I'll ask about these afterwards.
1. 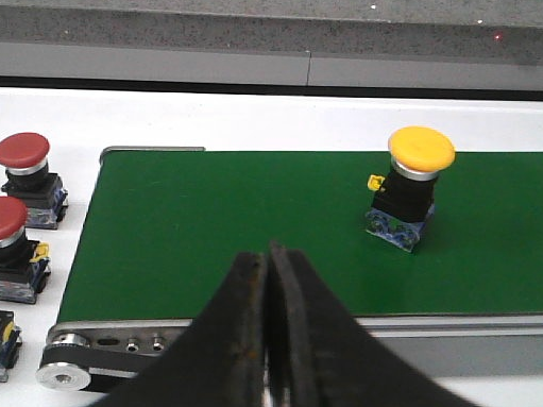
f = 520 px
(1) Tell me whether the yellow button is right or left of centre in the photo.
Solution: Right
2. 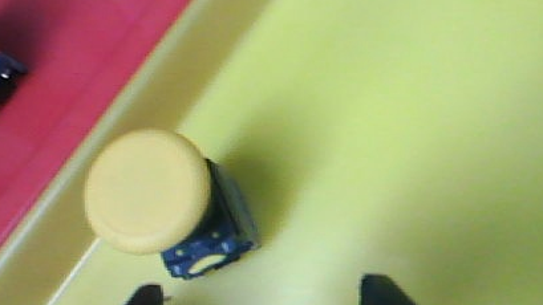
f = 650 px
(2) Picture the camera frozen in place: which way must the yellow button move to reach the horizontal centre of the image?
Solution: Right
